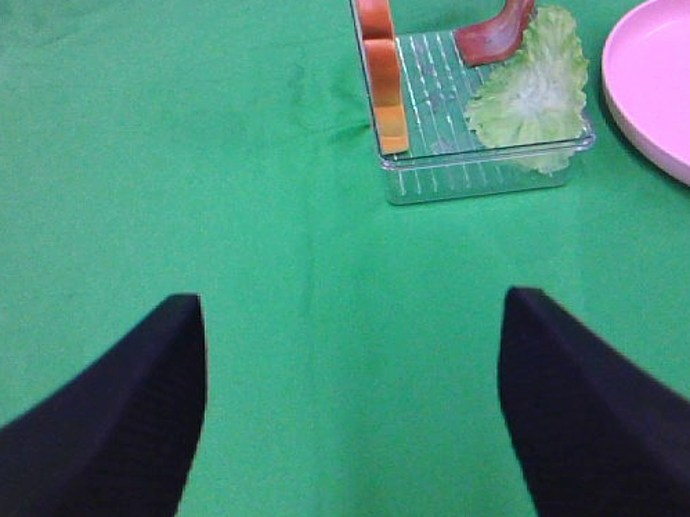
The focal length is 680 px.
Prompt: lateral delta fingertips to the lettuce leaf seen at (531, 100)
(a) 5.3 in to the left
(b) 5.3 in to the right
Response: (b)

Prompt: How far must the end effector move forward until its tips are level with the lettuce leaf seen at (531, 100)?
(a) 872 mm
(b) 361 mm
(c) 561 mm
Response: (b)

